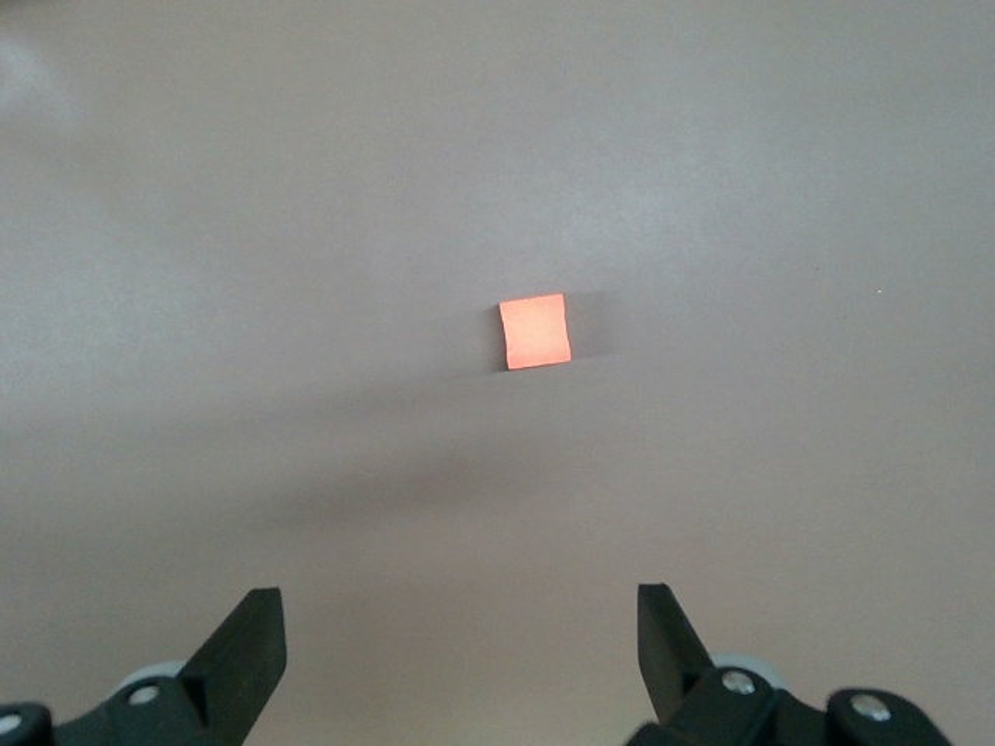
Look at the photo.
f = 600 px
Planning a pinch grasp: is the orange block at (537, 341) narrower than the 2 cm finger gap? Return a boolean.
False
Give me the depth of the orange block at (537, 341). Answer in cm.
57.1 cm.
